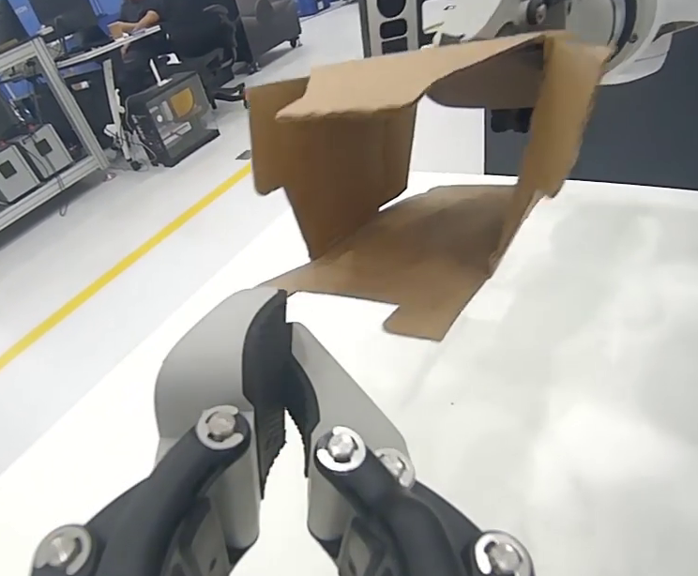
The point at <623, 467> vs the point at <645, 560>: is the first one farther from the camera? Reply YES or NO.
YES

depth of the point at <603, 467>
298mm

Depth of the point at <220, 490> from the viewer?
77mm

